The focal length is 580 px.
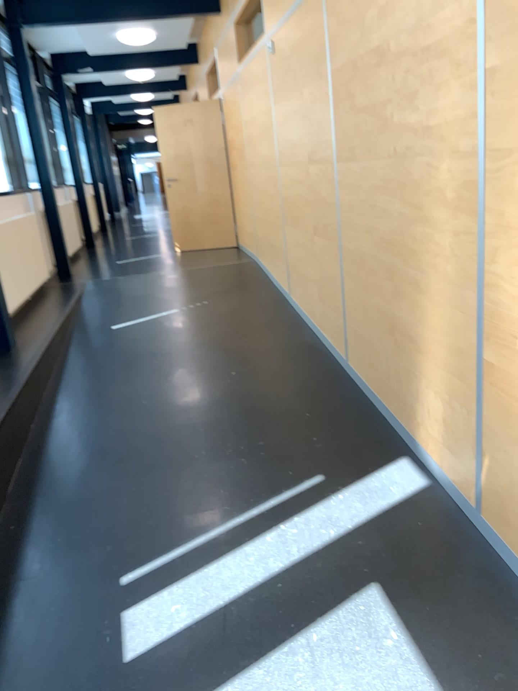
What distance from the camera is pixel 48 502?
110 inches

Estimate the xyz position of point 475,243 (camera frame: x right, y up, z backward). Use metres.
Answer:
(0.77, 0.34, -2.06)

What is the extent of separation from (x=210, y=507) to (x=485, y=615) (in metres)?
1.21

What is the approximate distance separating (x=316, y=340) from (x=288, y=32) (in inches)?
86.2

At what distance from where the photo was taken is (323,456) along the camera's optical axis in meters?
2.95

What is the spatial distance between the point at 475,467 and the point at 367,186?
1.52 m

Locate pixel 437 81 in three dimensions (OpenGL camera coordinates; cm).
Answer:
(67, 96, -216)

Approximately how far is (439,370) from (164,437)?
1580 millimetres

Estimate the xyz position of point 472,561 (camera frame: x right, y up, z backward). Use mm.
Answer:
(809, -843, -2184)

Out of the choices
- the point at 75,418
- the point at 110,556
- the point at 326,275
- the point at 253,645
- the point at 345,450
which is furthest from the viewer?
the point at 326,275

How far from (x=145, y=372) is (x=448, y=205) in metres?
2.57

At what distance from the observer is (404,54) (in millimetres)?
2389

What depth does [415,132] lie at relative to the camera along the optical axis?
238 cm

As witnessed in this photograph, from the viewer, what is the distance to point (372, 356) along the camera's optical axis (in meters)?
3.31

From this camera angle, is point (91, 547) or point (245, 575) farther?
point (91, 547)

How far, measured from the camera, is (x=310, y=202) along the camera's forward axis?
4.12m

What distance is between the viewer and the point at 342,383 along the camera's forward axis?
12.2 feet

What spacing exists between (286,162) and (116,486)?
2.83 metres

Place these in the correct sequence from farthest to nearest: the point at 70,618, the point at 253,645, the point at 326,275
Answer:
the point at 326,275 → the point at 70,618 → the point at 253,645

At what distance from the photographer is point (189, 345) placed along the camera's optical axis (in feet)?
15.0

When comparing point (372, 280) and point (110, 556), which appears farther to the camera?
point (372, 280)

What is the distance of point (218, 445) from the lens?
313 cm

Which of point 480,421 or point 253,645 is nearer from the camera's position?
point 253,645
